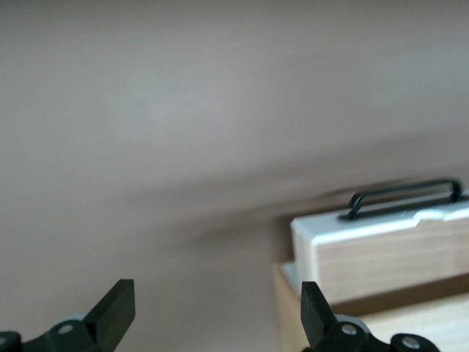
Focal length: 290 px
Q: How far are the fingers' ends from the handle?
A) 19.7 centimeters
B) 87.2 centimeters
C) 183.8 centimeters
D) 41.4 centimeters
A: D
